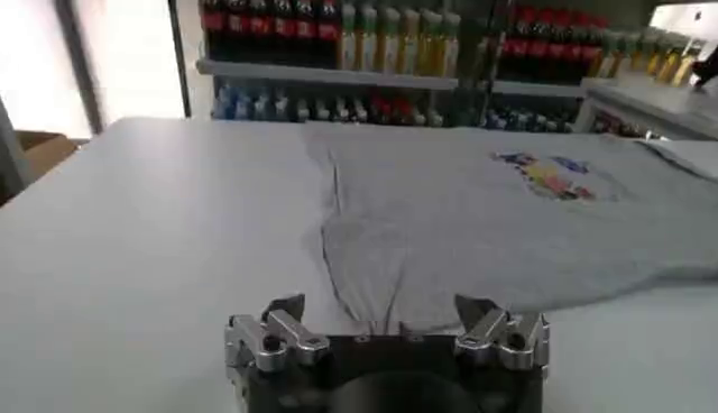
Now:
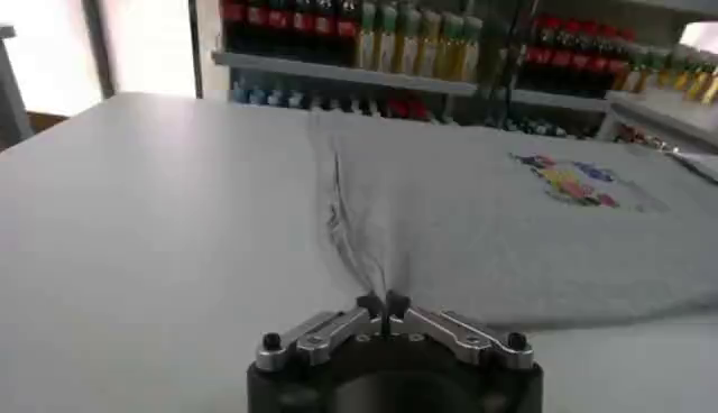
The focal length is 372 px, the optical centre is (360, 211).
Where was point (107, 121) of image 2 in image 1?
[113, 149]
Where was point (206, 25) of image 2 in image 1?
[189, 35]
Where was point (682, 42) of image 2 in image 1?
[652, 25]
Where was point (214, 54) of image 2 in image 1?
[199, 64]
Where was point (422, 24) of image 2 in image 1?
[402, 22]
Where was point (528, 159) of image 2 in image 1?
[512, 157]
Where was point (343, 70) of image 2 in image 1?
[328, 72]
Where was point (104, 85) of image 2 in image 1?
[87, 100]
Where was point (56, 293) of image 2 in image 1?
[106, 320]
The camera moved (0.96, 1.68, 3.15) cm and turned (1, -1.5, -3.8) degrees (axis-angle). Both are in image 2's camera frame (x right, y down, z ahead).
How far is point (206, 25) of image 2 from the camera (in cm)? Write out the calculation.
Match in image 1: (189, 35)
Lens distortion: small
With the camera's turn undone = (189, 35) rotated by (-1, 1.5, 3.8) degrees = (214, 34)
Parallax in y = 34 - 25 = 9 px, too small to triangulate
Depth ≈ 113.1 cm
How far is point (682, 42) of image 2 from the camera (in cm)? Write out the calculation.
Match in image 1: (652, 25)
Lens distortion: small
With the camera's turn undone = (652, 25) rotated by (-1, 1.5, 3.8) degrees = (677, 49)
Parallax in y = 49 - 42 = 7 px, too small to triangulate
Depth ≈ 162.7 cm
